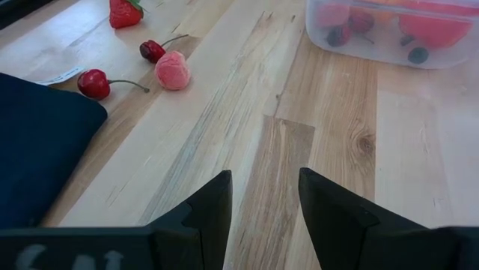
Q1. I need the width of the pink ball at pixel (172, 70). Measure in mm.
A1. 26

Q2. Which one's nearer, the navy cloth or the dark berry at pixel (418, 55)?
A2. navy cloth

Q3. I'm trying to figure out if the pink ball at pixel (172, 70) or the strawberry at pixel (120, 14) is closer to the camera. Which?
A3. pink ball

